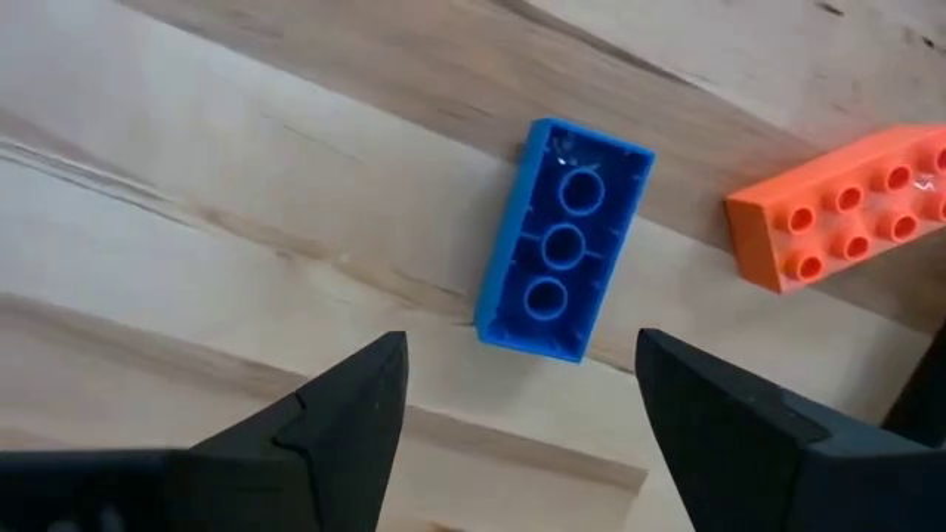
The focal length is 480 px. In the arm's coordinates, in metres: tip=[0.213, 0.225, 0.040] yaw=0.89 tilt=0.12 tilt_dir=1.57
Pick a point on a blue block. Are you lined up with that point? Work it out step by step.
Blue block: at (563, 265)
Where the gripper would land: (509, 300)
Offset right in the picture: about 0.015 m
Offset up in the picture: about 0.011 m
Picture right, in the arm's axes = (cos(yaw), sin(yaw)) = (cos(0.89), sin(0.89)) = (0.629, 0.777)
Picture up, in the arm's axes = (-sin(yaw), cos(yaw)) = (-0.777, 0.629)
Move = offset right * picture right + offset up * picture up = 0.015 * (0.629, 0.777) + 0.011 * (-0.777, 0.629) = (0.001, 0.019) m
Target = tip + move = (0.213, 0.225) + (0.001, 0.019) = (0.214, 0.244) m
Distance to move = sqrt(0.001^2 + 0.019^2) = 0.019 m
Lined up (within 0.02 m)? 0.019 < 0.02, so yes
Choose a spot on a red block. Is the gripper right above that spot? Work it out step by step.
Red block: at (849, 207)
Where the gripper would land: (509, 300)
Offset right in the picture: about 0.108 m
Offset up in the picture: about 0.026 m
Picture right, in the arm's axes = (cos(yaw), sin(yaw)) = (cos(0.89), sin(0.89)) = (0.629, 0.777)
Picture up, in the arm's axes = (-sin(yaw), cos(yaw)) = (-0.777, 0.629)
Move = offset right * picture right + offset up * picture up = 0.108 * (0.629, 0.777) + 0.026 * (-0.777, 0.629) = (0.048, 0.100) m
Target = tip + move = (0.213, 0.225) + (0.048, 0.100) = (0.261, 0.325) m
Distance to move = sqrt(0.048^2 + 0.100^2) = 0.111 m
Lined up (within 0.02 m)? 0.111 >= 0.02, so no
